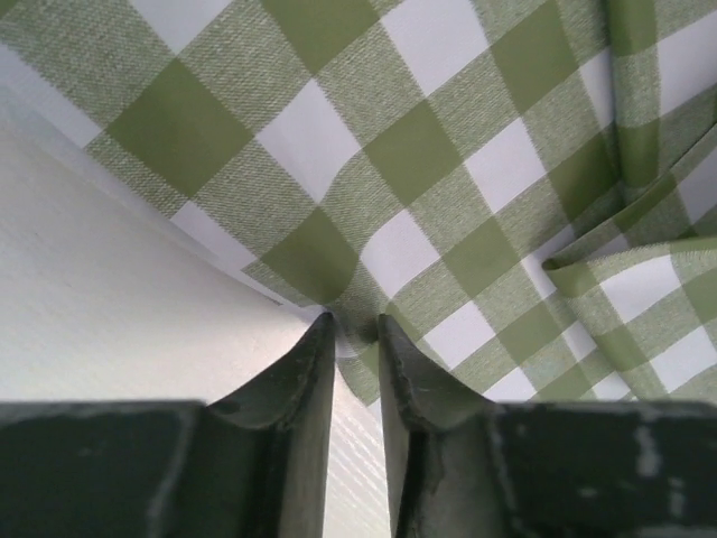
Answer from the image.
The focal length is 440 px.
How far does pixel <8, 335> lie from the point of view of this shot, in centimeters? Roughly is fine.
12 cm
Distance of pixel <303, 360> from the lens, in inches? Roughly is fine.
4 in
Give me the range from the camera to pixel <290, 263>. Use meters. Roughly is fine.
0.14 m
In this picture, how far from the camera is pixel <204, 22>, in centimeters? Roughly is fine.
10 cm
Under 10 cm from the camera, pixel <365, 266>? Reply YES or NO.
NO
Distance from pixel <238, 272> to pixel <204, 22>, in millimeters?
67 mm
